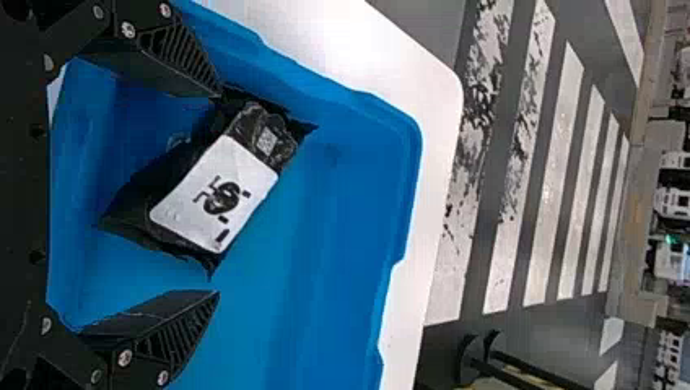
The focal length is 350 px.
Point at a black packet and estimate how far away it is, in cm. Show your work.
Position in the image: (186, 203)
Edges: (153, 249), (258, 98)
Apparent span = √((258 − 153)² + (249 − 98)²) = 184 px
Actual span ≈ 11.7 cm
Depth = focal length × actual span / apparent span = 350 × 11.7 / 184 = 22.3 cm
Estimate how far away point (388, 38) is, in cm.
37.3
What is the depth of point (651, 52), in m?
5.010
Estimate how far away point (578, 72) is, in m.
3.173
